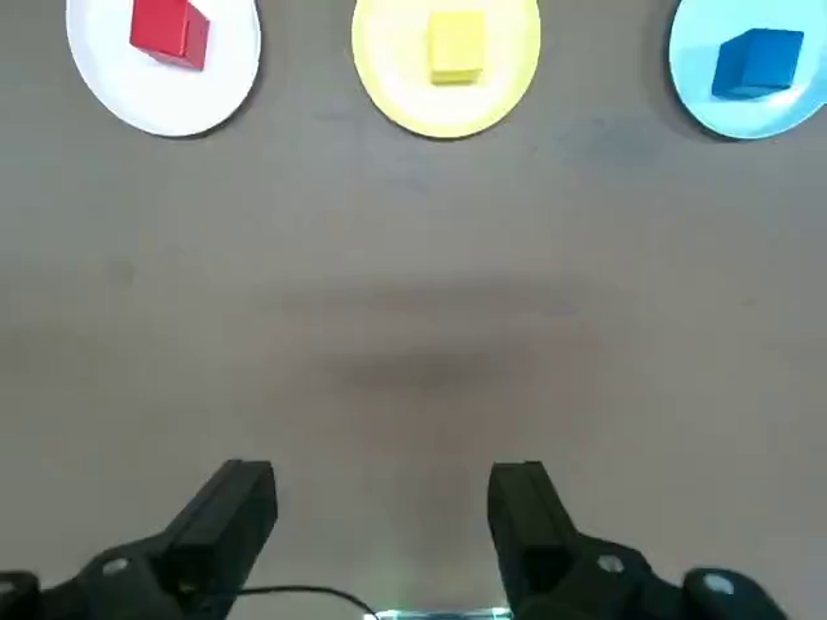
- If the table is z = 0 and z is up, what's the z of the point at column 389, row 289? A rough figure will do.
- About 0 inches.
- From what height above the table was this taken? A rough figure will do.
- About 22 inches.
